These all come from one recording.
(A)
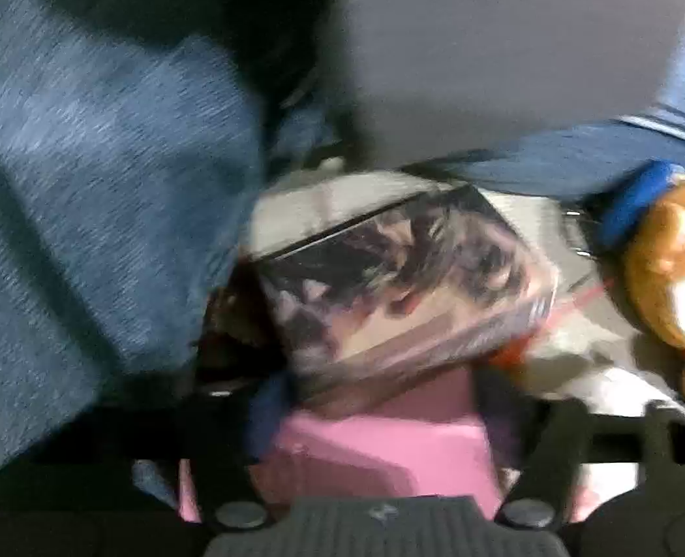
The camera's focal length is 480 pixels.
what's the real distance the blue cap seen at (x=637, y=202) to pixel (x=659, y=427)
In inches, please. 4.1
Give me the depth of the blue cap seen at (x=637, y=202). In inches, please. 5.8
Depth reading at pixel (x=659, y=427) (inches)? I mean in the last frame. 2.8
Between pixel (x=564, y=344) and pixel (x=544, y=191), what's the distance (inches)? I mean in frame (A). 2.3
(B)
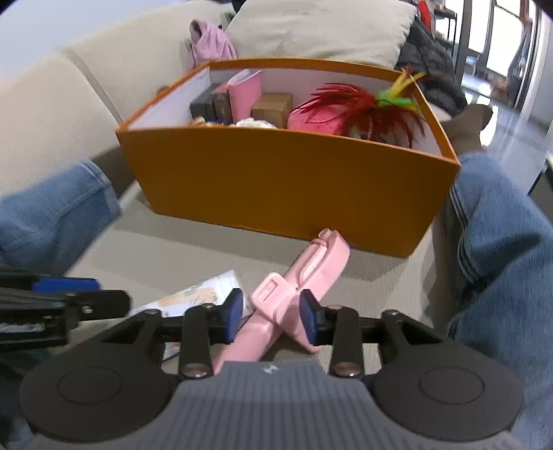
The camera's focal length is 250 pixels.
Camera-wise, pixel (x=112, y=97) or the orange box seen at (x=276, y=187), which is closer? orange box seen at (x=276, y=187)
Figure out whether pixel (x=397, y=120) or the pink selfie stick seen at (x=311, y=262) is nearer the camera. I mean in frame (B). pink selfie stick seen at (x=311, y=262)
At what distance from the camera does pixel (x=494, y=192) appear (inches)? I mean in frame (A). 7.2
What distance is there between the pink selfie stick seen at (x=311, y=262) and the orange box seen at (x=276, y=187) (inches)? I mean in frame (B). 2.6
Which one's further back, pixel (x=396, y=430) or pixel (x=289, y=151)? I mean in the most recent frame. pixel (x=289, y=151)
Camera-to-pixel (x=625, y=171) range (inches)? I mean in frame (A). 6.0
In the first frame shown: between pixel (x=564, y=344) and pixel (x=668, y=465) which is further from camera pixel (x=564, y=344)
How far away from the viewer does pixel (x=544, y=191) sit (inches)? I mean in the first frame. 6.9
